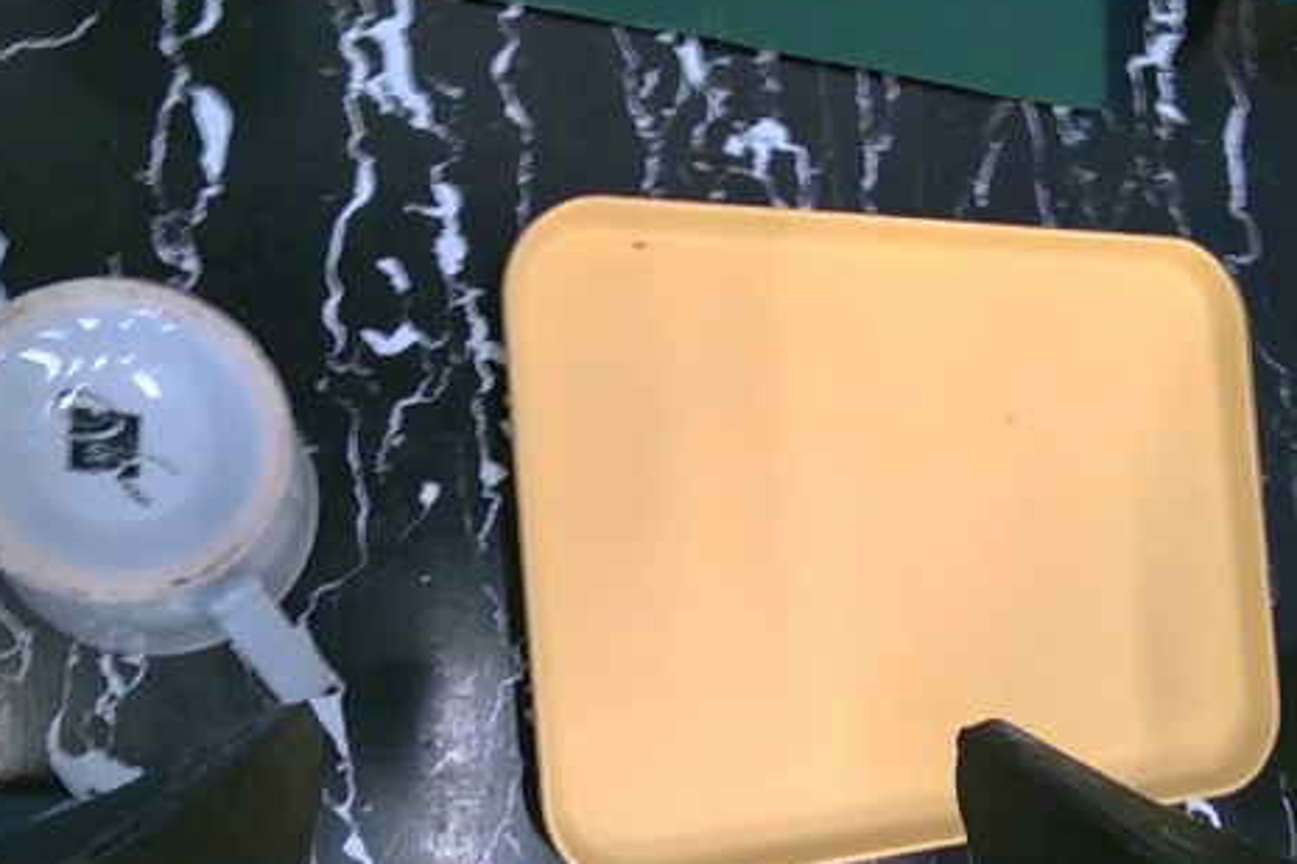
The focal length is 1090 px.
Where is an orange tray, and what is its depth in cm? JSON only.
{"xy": [873, 487], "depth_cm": 38.6}
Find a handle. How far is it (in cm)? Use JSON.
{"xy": [278, 650], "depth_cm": 26.3}
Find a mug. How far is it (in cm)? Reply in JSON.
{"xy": [116, 459], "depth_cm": 22.2}
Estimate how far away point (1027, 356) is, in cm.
41.3
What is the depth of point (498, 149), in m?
0.34
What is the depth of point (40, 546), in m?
0.21
